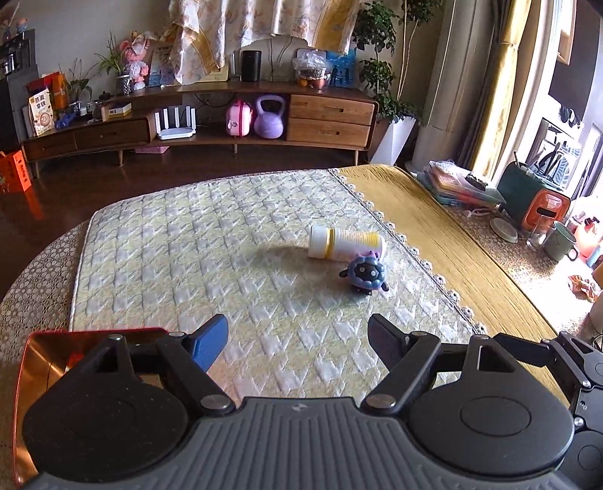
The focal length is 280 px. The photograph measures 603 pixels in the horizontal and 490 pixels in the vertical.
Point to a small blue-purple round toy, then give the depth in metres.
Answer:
(365, 274), 0.339 metres

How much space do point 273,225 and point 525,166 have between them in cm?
65.5

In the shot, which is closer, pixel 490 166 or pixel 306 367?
pixel 306 367

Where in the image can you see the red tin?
(26, 369)

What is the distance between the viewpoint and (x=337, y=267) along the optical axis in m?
0.395

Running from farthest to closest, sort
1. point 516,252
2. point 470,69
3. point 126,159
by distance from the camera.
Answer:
point 126,159 → point 470,69 → point 516,252

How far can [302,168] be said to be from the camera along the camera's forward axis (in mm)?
1674

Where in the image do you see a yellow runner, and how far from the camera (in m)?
(433,234), 0.485 m

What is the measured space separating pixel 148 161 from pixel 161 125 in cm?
25.3

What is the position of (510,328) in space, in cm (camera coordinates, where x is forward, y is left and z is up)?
(33.2, -32.6, -11.8)

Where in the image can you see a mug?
(562, 241)

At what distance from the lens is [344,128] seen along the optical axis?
1.535m

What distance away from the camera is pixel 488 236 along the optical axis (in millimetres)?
513

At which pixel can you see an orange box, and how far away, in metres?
[539,207], 0.487 metres

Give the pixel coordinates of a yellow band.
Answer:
(332, 244)

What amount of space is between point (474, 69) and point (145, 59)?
2056mm

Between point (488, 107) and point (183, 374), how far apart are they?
1.785 metres

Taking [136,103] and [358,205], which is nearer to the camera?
[358,205]

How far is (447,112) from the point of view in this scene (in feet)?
4.651

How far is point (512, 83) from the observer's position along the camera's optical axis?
1.036m

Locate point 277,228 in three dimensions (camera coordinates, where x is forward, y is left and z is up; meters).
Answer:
(0.445, 0.033, 0.036)

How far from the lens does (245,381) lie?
0.262 meters

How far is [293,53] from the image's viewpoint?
1.484 metres
